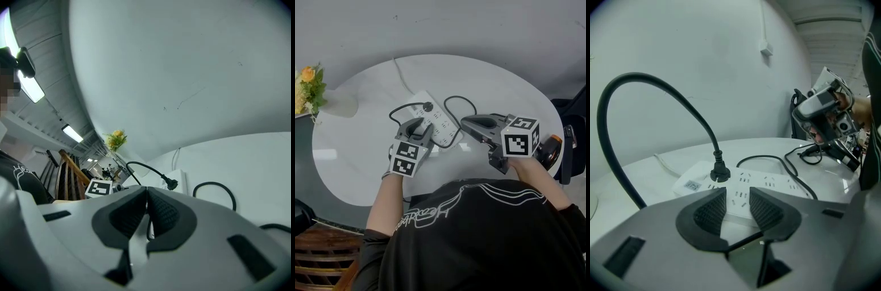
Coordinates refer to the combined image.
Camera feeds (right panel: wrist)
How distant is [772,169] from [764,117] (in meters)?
0.44

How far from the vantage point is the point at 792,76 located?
0.65 meters

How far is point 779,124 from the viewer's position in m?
0.72

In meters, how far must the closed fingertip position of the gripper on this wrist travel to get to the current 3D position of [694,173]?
0.10

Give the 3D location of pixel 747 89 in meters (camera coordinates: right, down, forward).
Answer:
(0.060, -0.300, 0.408)

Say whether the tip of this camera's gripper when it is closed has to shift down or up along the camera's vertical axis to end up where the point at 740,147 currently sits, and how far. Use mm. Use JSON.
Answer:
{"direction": "up", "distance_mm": 43}

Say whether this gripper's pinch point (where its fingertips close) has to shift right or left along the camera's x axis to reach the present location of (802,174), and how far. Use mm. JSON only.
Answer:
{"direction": "right", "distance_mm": 165}

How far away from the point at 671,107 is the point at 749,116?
381 millimetres

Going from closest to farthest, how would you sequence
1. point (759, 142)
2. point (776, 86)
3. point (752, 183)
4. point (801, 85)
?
point (752, 183)
point (759, 142)
point (776, 86)
point (801, 85)

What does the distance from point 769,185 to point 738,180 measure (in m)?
0.05

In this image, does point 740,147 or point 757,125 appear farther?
point 757,125

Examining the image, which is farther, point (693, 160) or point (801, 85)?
point (801, 85)

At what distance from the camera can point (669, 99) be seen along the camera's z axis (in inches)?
9.34

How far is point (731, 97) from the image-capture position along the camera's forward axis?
37.5 centimetres

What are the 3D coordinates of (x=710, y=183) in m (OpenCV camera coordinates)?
(-0.041, 0.063, 0.133)

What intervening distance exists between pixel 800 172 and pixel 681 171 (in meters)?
0.31

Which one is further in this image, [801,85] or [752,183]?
[801,85]

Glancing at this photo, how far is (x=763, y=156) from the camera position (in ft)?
0.86

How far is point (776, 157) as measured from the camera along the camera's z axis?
0.26 m

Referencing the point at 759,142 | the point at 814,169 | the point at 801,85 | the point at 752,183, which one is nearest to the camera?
the point at 752,183

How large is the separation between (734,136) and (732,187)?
353mm

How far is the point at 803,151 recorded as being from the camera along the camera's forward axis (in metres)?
0.29

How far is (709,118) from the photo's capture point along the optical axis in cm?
34.9

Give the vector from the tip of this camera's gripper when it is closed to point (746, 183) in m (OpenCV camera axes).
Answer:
(0.004, 0.005, 0.016)

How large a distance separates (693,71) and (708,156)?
0.32 meters

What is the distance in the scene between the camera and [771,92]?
1.722ft

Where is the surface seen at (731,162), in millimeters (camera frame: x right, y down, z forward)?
(-12, 49, 237)
